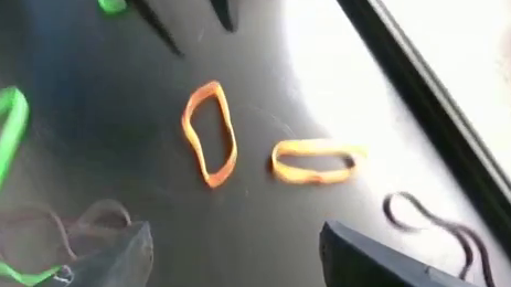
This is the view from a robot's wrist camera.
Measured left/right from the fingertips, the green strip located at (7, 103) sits fourteen centimetres to the left.
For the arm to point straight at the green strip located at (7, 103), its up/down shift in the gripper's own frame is two centimetres up.
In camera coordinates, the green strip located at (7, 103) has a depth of twenty-two centimetres.
